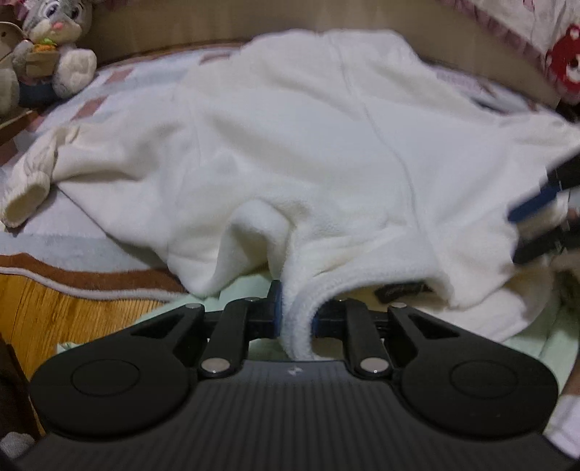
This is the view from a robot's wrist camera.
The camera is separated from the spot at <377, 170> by 9.2 inches.
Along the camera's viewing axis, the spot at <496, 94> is 18.5 inches out.
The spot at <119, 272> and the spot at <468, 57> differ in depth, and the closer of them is the spot at <119, 272>.
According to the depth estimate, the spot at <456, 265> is 7.1 inches from the camera.
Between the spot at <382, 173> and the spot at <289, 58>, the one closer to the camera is the spot at <382, 173>.
